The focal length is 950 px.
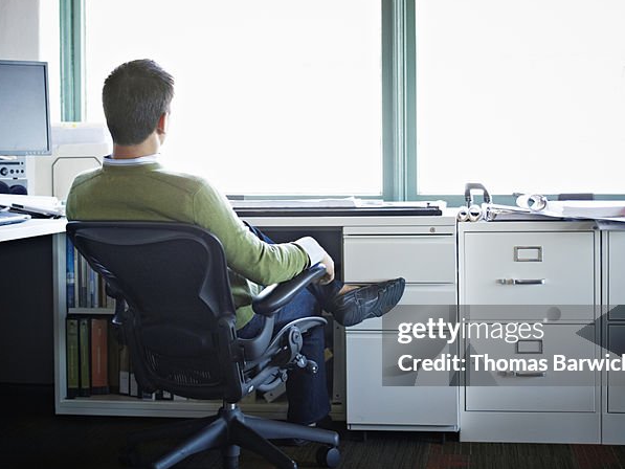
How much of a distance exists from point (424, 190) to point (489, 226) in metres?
0.69

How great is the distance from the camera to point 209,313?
236cm

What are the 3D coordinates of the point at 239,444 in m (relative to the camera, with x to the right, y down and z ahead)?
(-0.21, 0.59, 2.66)

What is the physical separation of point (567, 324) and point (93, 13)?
7.24 feet

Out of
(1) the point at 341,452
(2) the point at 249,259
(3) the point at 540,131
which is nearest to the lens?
(2) the point at 249,259

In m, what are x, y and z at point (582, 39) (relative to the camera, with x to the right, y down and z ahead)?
(1.01, -0.73, 3.56)

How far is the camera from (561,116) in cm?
358

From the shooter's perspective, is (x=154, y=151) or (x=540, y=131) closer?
(x=154, y=151)

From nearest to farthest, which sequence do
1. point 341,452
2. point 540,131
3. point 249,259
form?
1. point 249,259
2. point 341,452
3. point 540,131

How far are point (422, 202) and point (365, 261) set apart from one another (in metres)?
0.48

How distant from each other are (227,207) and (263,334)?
35 centimetres

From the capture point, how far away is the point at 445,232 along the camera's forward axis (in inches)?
119

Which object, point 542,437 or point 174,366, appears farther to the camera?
point 542,437

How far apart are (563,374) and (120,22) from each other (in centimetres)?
216

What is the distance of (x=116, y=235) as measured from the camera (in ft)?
7.52

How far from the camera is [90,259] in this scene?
2447 mm

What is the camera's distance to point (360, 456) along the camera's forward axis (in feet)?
9.54

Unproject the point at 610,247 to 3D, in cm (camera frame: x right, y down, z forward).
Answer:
(93, 4, 299)

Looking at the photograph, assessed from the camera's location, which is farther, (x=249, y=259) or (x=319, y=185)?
(x=319, y=185)

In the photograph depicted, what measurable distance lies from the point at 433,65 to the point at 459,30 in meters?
0.16

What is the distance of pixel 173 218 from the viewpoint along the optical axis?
7.63 ft

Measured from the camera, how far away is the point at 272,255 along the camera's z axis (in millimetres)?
2410

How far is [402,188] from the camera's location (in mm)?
3672
